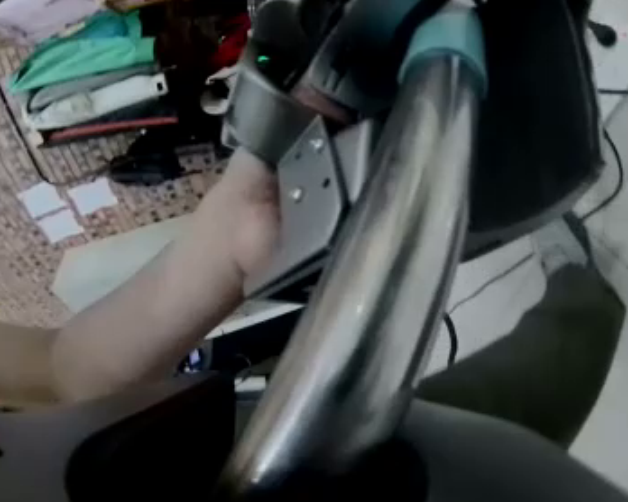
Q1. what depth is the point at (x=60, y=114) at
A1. 66.5 cm

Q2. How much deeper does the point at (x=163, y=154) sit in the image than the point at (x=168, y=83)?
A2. 29.0 cm

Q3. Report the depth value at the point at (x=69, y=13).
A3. 60.2 cm

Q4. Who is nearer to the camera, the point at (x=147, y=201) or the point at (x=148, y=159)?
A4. the point at (x=148, y=159)

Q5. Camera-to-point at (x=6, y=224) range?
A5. 107.1 cm

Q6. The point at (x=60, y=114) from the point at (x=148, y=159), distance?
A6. 47.0 cm

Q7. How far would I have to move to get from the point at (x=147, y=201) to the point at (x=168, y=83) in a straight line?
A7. 90.4 cm

